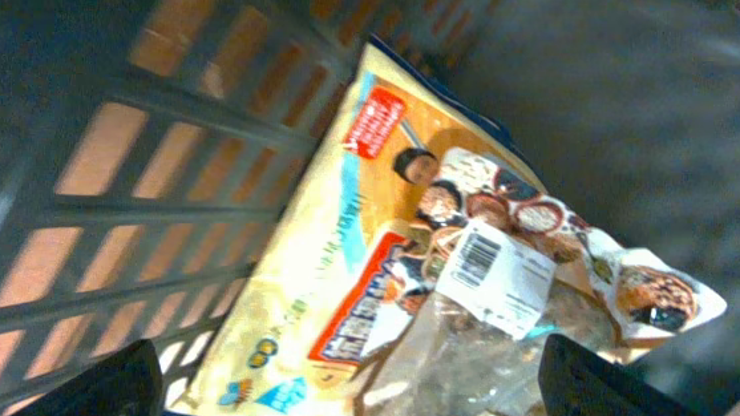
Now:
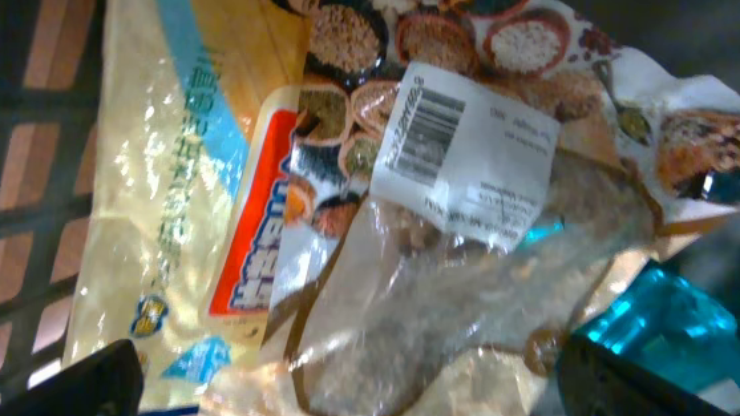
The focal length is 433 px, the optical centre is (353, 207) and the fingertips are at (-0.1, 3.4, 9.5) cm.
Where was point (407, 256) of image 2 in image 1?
[454, 333]
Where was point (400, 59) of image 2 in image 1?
[467, 216]
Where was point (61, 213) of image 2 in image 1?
[232, 273]
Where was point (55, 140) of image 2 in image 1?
[248, 230]
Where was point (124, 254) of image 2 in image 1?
[263, 306]
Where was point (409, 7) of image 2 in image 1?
[476, 191]
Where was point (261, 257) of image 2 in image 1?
[351, 322]
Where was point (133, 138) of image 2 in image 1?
[300, 237]
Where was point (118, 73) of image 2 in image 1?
[306, 202]
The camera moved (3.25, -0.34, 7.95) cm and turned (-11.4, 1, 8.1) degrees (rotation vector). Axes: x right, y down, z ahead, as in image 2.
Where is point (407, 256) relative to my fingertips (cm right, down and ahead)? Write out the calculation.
In image 1: (454, 333)
Lens distortion: small
With the camera's turn undone = (454, 333) rotated by (11.4, -1, -8.1) degrees = (453, 229)
Disparity in x = 453 - 407 = 46 px
Pixels from centre = 453 - 353 = 100 px
Depth = (focal length × move right - pixels from centre × move ahead) / disparity = (433 × 3.25 - 100 × 7.95) / 46 = (1407.25 - 795) / 46 = 612.25 / 46 = 13.3 cm
Right of the camera = (x - centre x) × depth / focal length = (407 - 353) × 13.3 / 433 = 1.7 cm
Down from the camera = (y - centre y) × depth / focal length = (256 - 207) × 13.3 / 433 = 1.5 cm
Offset = (right, down, depth) - fingertips = (1.7, 1.5, 13.3) - (-0.1, 3.4, 9.5) = (1.8, -1.9, 3.8) cm
Would the fingertips close on that exact spot? no
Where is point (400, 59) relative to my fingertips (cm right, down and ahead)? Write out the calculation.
In image 1: (467, 216)
Lens distortion: small
With the camera's turn undone = (467, 216) rotated by (11.4, -1, -8.1) degrees = (455, 113)
Disparity in x = 455 - 400 = 55 px
Pixels from centre = 455 - 353 = 102 px
Depth = (focal length × move right - pixels from centre × move ahead) / disparity = (433 × 3.25 - 102 × 7.95) / 55 = (1407.25 - 810.9) / 55 = 596.35 / 55 = 10.8 cm
Right of the camera = (x - centre x) × depth / focal length = (400 - 353) × 10.8 / 433 = 1.2 cm
Down from the camera = (y - centre y) × depth / focal length = (59 - 207) × 10.8 / 433 = -3.7 cm
Offset = (right, down, depth) - fingertips = (1.2, -3.7, 10.8) - (-0.1, 3.4, 9.5) = (1.3, -7.1, 1.3) cm
Would the fingertips close on that exact spot? no
